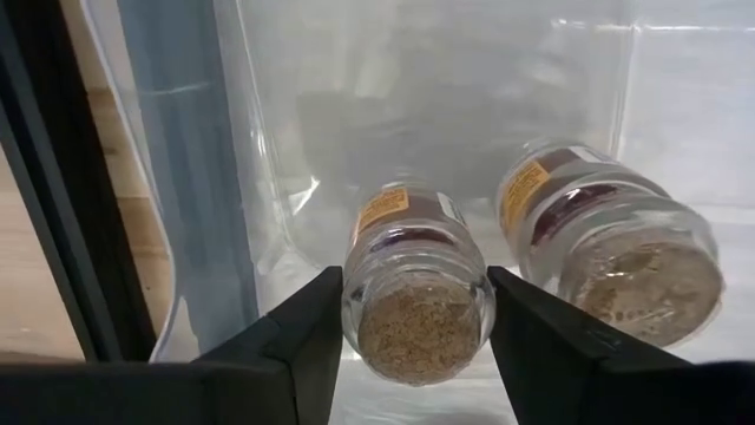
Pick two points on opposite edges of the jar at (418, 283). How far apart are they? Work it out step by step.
Physical span ≈ 3.3 cm
Endpoints: (343, 283), (490, 283)
Span in pixels = 490 - 343 = 147 px
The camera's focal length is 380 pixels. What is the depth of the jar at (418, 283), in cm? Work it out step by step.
Distance = focal length * physical span / span in pixels = 380 * 3.3 / 147 = 8.5 cm
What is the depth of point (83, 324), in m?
0.16
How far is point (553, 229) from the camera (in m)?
0.10
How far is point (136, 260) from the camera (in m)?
0.17
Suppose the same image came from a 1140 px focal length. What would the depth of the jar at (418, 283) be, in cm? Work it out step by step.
Distance = focal length * physical span / span in pixels = 1140 * 3.3 / 147 = 25.6 cm
